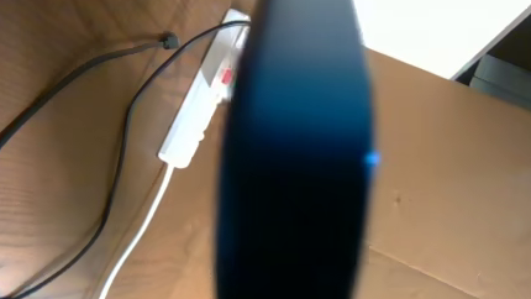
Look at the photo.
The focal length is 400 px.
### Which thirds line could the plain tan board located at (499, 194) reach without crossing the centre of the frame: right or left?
Right

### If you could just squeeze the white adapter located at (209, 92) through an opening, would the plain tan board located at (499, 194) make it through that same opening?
No

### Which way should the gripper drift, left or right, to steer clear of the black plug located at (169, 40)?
Right

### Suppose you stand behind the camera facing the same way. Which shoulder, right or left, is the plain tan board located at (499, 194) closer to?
Right

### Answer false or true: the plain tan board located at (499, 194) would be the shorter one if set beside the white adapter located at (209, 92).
False

